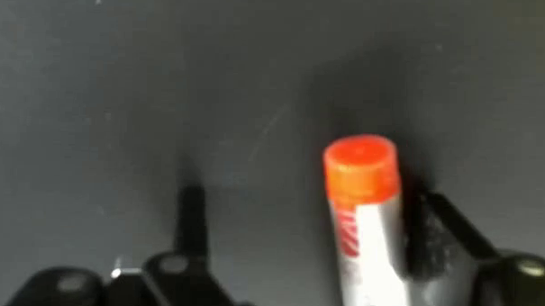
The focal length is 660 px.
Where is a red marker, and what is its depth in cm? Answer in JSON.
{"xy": [373, 289], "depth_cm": 16.5}
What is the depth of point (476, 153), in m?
0.16
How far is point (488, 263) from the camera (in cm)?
12.9
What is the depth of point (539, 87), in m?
0.16
